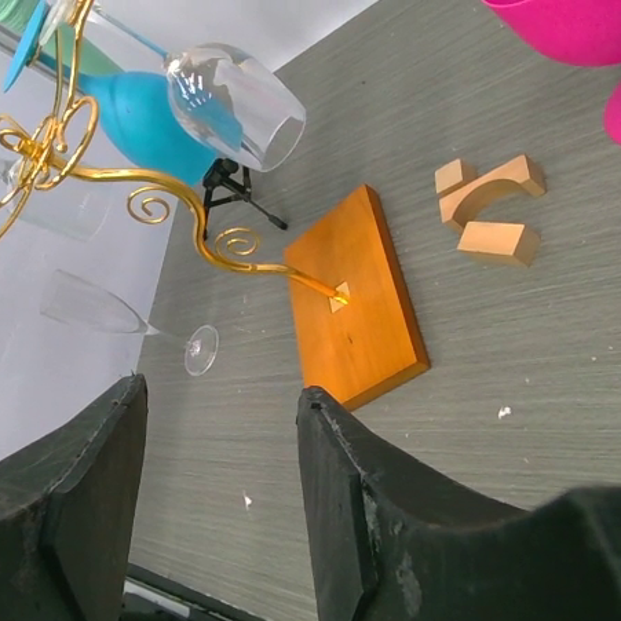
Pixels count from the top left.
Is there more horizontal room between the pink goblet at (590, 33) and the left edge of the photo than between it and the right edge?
yes
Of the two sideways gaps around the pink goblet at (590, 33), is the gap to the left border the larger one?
yes
